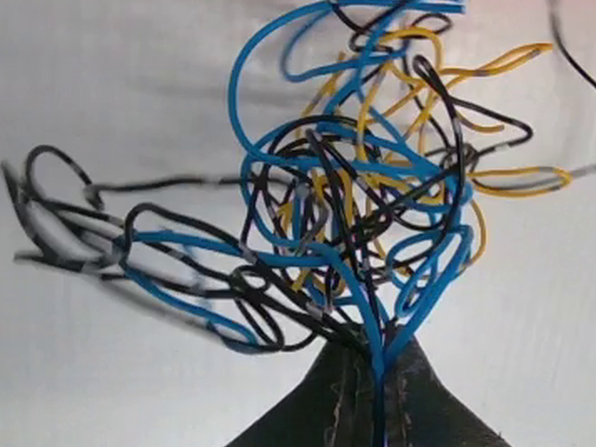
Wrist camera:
- What is the direct line distance between pixel x=426, y=55 and pixel x=581, y=190 in centimeters? Digits only.
= 7.4
- Which is nearest the camera out of pixel x=581, y=401 and pixel x=14, y=272?
= pixel x=14, y=272
- How far is pixel x=236, y=357 from where the picture was taken in centimeters? Digits only.
= 23.0
